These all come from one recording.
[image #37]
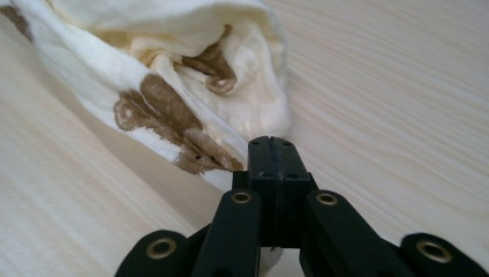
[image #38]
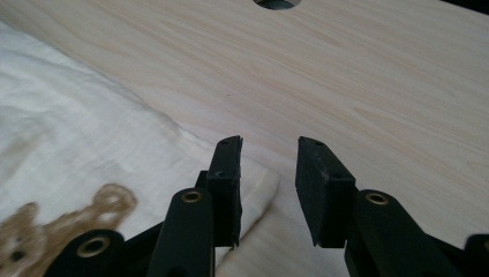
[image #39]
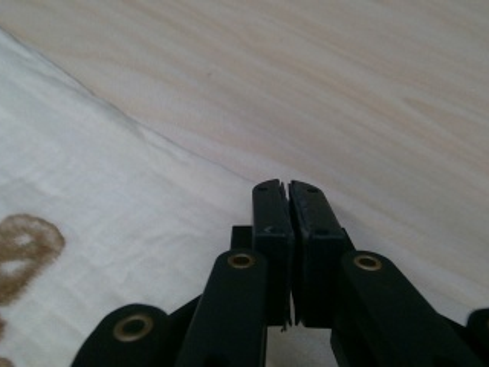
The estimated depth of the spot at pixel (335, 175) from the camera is 13.0cm.
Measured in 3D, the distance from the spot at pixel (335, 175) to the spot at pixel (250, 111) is 4.5cm.
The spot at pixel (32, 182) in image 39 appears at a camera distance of 12.7cm.
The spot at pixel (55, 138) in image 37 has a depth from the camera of 15.4cm.
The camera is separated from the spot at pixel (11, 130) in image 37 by 15.4cm.
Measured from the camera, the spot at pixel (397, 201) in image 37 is 15.7cm away.
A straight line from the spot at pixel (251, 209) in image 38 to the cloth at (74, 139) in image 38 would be 12.4cm long.
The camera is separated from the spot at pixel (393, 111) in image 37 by 19.0cm.
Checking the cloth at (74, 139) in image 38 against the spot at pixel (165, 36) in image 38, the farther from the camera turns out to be the spot at pixel (165, 36) in image 38.
